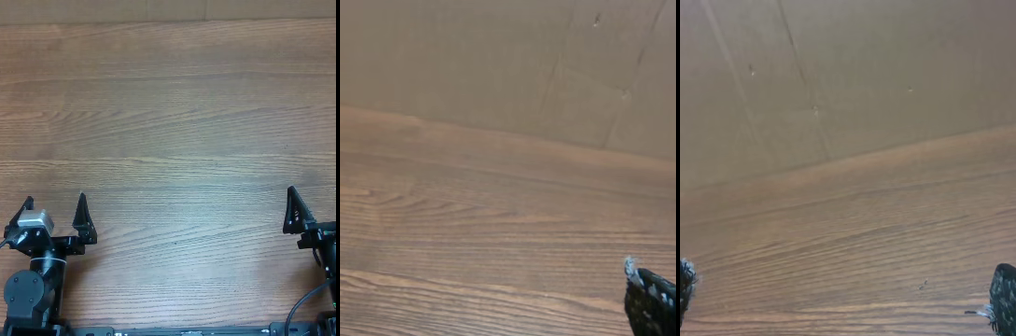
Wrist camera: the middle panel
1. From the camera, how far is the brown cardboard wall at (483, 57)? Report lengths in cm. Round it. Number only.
57
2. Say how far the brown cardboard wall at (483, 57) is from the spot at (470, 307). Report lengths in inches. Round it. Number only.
17
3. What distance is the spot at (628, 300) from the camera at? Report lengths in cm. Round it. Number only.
10
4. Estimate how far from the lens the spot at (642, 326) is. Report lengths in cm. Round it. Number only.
9
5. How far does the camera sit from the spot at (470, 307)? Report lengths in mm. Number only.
280
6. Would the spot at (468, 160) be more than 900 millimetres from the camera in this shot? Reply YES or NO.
NO.
